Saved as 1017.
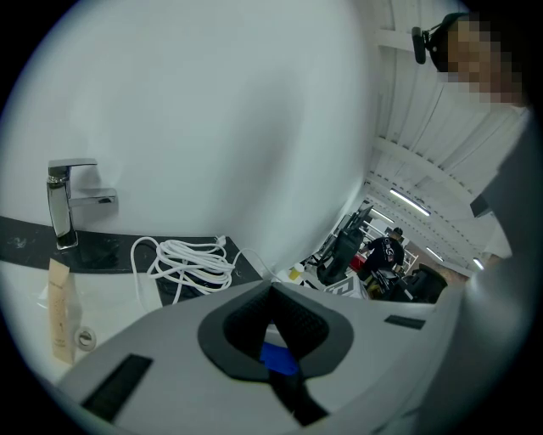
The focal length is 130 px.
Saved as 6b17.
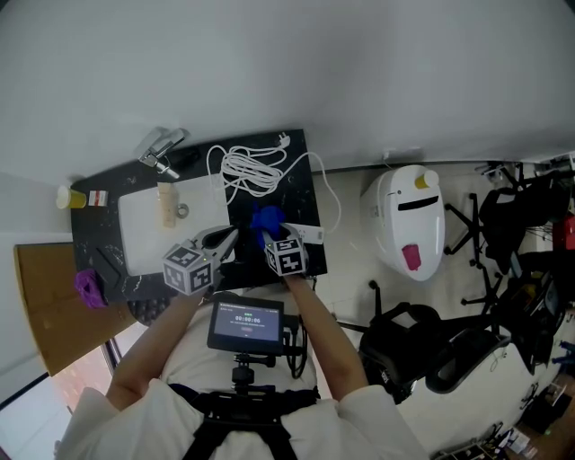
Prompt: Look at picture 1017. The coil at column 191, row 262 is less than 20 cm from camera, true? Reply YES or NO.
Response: NO

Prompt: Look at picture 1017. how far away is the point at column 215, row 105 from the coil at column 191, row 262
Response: Approximately 41.4 cm.

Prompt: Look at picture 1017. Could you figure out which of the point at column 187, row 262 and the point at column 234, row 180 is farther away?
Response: The point at column 234, row 180 is further away.

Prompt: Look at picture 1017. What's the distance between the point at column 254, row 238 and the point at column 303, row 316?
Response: Just about 69.8 cm.

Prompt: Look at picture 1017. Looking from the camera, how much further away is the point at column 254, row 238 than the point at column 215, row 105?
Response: The point at column 254, row 238 is 50.1 cm farther back.

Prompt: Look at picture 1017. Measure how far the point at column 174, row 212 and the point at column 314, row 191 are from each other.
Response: Around 94.7 cm.

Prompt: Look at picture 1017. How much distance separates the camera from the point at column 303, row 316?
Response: That's 6.5 cm.

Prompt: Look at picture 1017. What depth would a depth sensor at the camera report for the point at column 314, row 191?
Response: 100.3 cm.

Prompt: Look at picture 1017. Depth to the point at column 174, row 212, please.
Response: Roughly 32.3 cm.

